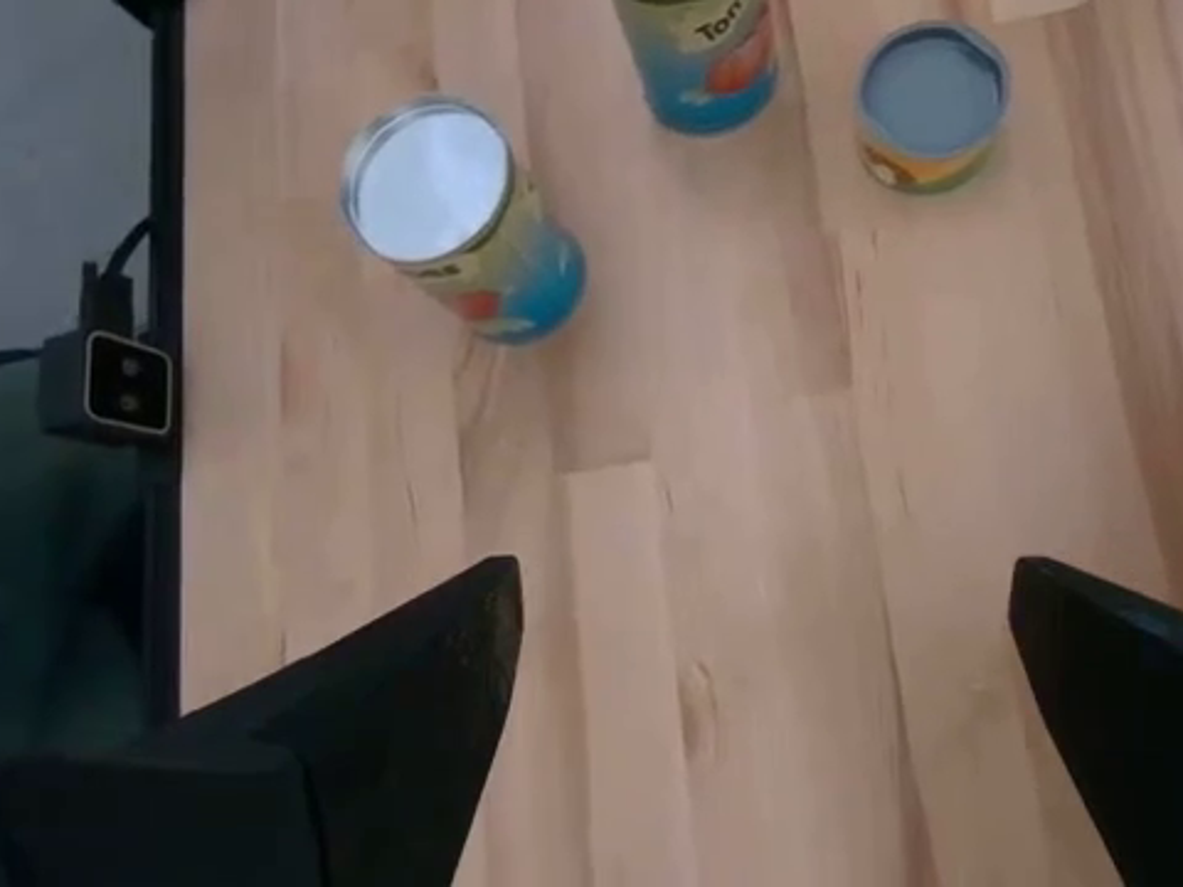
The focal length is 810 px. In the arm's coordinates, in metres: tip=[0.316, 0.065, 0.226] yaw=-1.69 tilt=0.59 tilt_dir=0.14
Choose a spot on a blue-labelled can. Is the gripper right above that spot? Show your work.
Blue-labelled can: at (701, 40)
Spot straight below the gripper: (828, 612)
Gap right in the picture ≈ -0.042 m
Gap up in the picture ≈ 0.224 m
Picture right, in the arm's axes = (cos(yaw), sin(yaw)) = (cos(-1.69), sin(-1.69)) = (-0.119, -0.993)
Picture up, in the arm's axes = (-sin(yaw), cos(yaw)) = (0.993, -0.119)
Move = gap right × picture right + gap up × picture up = -0.042 × (-0.119, -0.993) + 0.224 × (0.993, -0.119) = (0.227, 0.015) m
Target = tip + move = (0.316, 0.065) + (0.227, 0.015) = (0.543, 0.080) m
Distance to move = √(0.227² + 0.015²) = 0.227 m
Lined up (within 0.02 m)? 0.227 ≥ 0.02, so no
